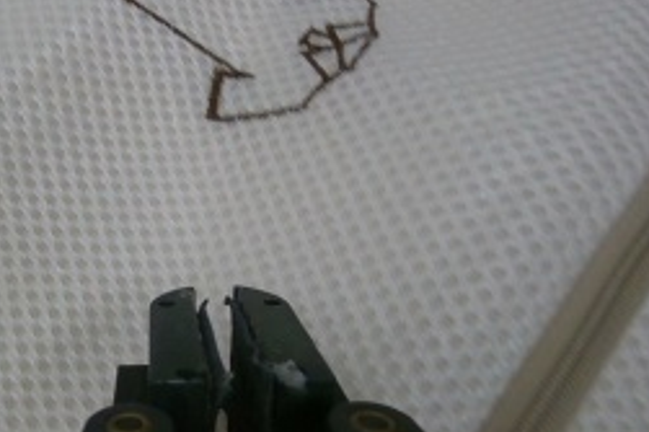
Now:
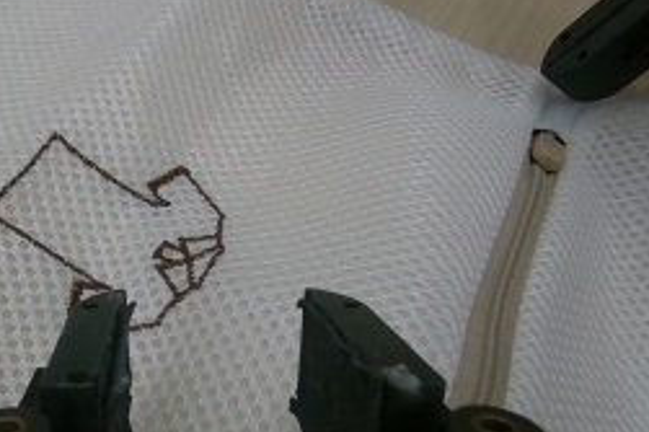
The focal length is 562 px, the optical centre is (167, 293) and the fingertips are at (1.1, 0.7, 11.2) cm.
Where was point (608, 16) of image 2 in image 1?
out of view
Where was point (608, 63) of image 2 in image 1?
out of view
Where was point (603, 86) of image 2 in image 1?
out of view
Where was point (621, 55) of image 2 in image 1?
out of view
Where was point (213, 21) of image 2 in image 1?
out of view
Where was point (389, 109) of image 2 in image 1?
out of view
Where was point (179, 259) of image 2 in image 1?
[328, 45]
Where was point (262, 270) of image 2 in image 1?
[421, 53]
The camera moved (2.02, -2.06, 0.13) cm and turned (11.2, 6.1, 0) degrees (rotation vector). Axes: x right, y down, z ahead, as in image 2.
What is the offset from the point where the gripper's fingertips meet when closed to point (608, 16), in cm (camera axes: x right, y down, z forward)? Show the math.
Match in image 1: out of view, so can't triangulate
Depth by eye ≈ 17.7 cm
Right of the camera ≈ 14.1 cm
Down from the camera ≈ -8.8 cm
From the fingertips = (right, down, depth) - fingertips = (14.1, -8.8, 17.7) - (1.1, 0.7, 11.2) = (13.0, -9.5, 6.5) cm
Would the fingertips close on that exact spot? no
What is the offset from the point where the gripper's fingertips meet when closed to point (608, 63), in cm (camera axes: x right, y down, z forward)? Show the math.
Match in image 1: out of view, so can't triangulate
Depth by eye ≈ 18.0 cm
Right of the camera ≈ 14.3 cm
Down from the camera ≈ -7.5 cm
From the fingertips = (right, down, depth) - fingertips = (14.3, -7.5, 18.0) - (1.1, 0.7, 11.2) = (13.2, -8.2, 6.8) cm
Would the fingertips close on that exact spot? no
